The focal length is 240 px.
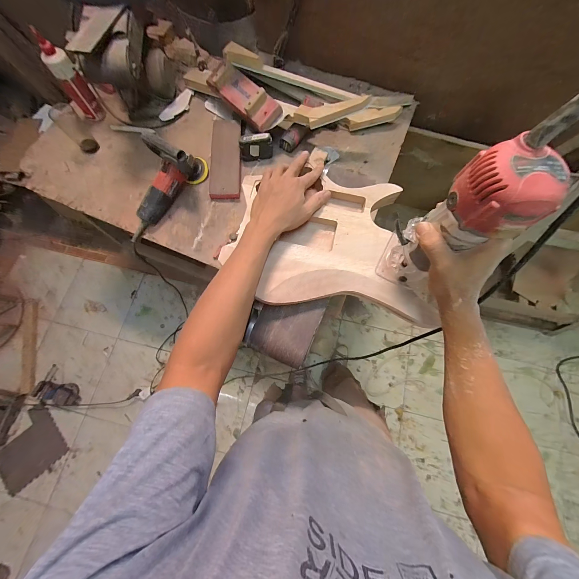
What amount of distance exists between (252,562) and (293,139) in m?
0.926

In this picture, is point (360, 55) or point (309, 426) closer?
point (309, 426)

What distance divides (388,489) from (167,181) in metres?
0.837

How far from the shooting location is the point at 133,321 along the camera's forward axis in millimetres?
1365

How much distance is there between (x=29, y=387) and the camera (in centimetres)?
120.5

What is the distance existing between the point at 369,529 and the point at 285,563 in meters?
0.116

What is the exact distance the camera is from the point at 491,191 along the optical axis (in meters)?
0.211

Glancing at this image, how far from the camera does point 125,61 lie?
24.09 inches

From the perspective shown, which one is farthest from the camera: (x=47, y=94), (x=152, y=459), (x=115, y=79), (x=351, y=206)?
(x=47, y=94)

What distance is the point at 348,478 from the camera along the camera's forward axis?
11.69 inches

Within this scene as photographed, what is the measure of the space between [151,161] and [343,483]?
106.8cm

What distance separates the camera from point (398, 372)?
4.365 ft

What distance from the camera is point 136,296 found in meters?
1.440

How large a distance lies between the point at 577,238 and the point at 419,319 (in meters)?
0.931

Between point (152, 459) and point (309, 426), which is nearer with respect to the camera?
point (152, 459)

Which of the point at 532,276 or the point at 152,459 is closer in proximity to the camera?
the point at 152,459

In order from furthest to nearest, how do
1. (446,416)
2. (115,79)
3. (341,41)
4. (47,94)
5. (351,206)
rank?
(47,94) → (341,41) → (115,79) → (351,206) → (446,416)

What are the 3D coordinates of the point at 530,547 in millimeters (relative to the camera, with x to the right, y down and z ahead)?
(211, 226, 213)

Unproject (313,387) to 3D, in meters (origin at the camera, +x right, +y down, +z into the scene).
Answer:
(0.123, 0.509, 1.261)

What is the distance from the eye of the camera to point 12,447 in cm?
115.2

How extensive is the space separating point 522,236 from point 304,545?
1.119 metres

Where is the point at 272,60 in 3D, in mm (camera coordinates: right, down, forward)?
(-63, -837, 889)

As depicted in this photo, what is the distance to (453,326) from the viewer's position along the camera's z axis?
0.315 m
